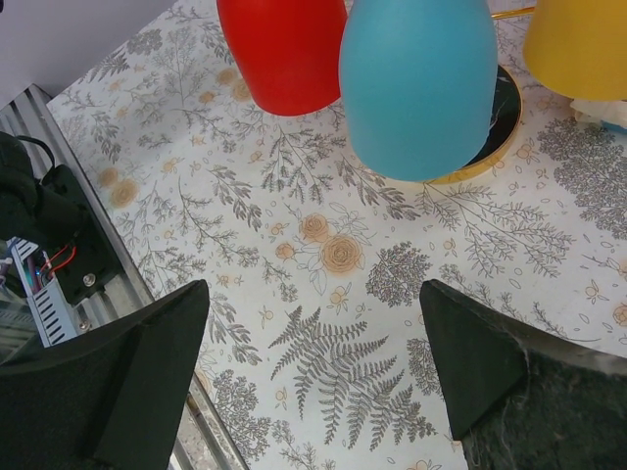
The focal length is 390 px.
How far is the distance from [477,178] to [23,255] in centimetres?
54.2

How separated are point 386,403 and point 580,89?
25.7cm

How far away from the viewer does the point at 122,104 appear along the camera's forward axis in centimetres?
53.5

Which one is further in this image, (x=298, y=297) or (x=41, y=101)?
(x=41, y=101)

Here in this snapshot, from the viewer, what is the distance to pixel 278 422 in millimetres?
331

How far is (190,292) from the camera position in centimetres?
12.9

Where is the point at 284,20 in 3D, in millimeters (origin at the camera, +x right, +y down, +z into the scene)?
(-18, -122, 211)

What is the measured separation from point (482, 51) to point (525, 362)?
145mm

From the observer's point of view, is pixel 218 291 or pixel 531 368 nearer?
pixel 531 368

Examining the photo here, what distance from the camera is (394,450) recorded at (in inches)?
11.86

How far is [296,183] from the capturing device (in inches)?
16.31

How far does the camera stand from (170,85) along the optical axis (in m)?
0.52

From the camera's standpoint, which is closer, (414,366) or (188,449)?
(414,366)

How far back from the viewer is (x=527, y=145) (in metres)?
0.37

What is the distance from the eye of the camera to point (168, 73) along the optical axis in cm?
53.4

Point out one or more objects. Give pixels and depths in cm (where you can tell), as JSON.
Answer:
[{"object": "blue glass", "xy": [416, 78]}, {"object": "table", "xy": [323, 255], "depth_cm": 37.7}]

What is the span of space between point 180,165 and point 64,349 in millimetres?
414

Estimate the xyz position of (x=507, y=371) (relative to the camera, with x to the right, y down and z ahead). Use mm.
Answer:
(42, 29, 83)
